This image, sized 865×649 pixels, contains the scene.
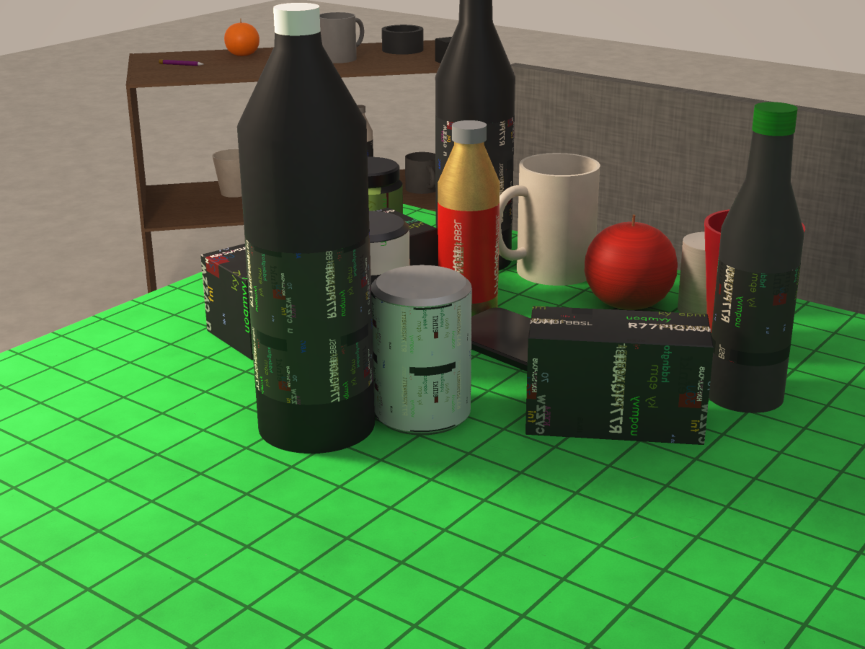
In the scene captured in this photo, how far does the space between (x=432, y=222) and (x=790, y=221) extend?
0.53m

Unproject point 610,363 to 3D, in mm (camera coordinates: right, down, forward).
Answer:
(128, 28, 897)

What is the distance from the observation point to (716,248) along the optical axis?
1.01m

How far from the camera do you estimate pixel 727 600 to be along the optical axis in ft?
2.44

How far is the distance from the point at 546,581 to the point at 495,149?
0.53m

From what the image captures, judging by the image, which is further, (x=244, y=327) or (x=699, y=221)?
(x=699, y=221)

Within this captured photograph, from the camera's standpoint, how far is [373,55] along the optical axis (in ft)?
9.05

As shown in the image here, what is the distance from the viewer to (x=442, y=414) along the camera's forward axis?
92.2 cm

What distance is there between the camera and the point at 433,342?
896mm

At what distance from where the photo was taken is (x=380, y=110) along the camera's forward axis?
15.725 ft

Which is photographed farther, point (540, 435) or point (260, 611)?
point (540, 435)

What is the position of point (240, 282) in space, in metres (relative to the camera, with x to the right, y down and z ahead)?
(-0.158, -0.035, 1.027)

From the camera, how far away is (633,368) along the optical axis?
0.90 metres

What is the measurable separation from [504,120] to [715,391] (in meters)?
0.35

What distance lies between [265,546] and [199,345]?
31.9 centimetres

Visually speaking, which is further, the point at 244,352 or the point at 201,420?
the point at 244,352

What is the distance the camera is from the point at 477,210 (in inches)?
42.67
